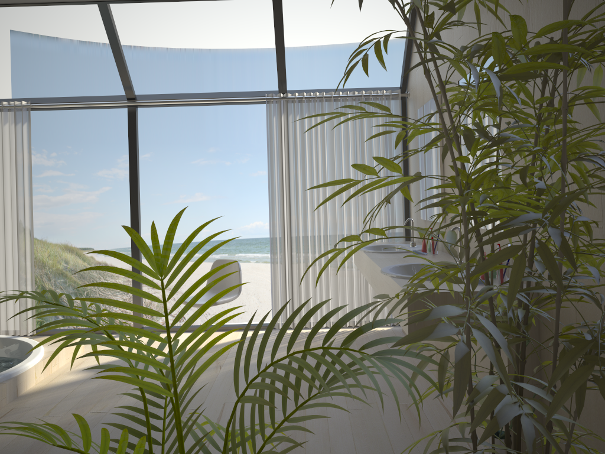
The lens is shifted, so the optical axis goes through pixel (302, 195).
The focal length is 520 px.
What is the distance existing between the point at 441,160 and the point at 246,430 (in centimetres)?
266

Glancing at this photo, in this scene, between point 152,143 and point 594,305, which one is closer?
point 594,305

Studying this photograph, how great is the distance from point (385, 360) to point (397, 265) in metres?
1.93

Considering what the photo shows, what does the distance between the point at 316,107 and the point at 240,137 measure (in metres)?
10.6

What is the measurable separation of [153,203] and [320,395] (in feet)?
46.6

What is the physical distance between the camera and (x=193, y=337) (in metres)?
0.93

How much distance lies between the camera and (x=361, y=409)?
287 centimetres

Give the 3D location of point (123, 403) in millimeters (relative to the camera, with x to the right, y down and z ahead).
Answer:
(-1047, 1217, 3064)

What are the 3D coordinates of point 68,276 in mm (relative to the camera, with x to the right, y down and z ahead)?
(-6068, 2096, 13582)

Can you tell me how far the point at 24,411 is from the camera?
299cm

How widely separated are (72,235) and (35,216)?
1024 millimetres

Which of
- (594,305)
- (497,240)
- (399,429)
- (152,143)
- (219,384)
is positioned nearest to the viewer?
(497,240)

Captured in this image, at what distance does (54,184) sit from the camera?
13.4 metres

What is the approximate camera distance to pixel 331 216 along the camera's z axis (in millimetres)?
4637

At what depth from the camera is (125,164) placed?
14.3m

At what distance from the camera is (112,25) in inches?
167

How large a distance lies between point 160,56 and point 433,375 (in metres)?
13.3

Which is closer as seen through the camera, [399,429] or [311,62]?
[399,429]

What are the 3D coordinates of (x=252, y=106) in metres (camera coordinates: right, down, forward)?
(-1.43, -2.57, 15.03)

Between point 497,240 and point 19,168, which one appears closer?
point 497,240

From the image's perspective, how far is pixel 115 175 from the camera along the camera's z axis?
1422 centimetres

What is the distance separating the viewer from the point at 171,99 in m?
4.72

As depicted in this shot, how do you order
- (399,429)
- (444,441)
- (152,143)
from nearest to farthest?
1. (444,441)
2. (399,429)
3. (152,143)
